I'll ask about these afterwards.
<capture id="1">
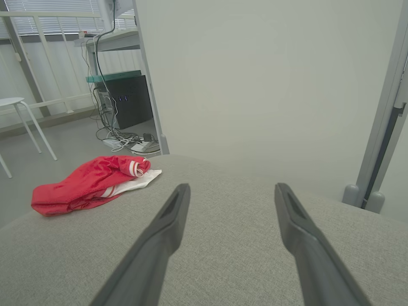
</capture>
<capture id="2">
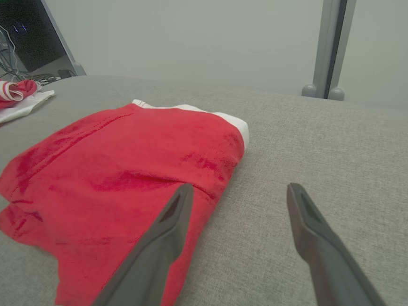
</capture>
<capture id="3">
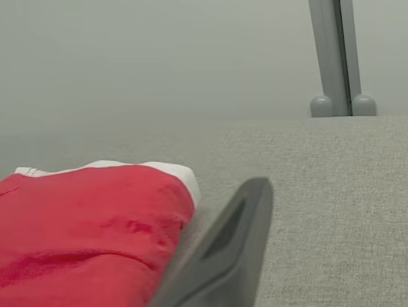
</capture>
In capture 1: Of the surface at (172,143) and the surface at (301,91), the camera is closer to the surface at (301,91).
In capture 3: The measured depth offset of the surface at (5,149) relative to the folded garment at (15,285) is 30.0cm.
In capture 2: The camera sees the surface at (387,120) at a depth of 26.2cm.
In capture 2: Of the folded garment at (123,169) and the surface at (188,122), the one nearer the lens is the folded garment at (123,169).
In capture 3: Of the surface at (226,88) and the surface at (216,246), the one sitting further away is the surface at (226,88).
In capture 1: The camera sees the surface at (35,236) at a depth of 38.8cm.
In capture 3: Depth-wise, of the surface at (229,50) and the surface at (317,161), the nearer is the surface at (317,161).
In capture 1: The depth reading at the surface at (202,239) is 31.1cm.
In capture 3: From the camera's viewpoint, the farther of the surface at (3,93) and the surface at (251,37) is the surface at (3,93).
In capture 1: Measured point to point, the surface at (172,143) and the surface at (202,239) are 93.9cm apart.
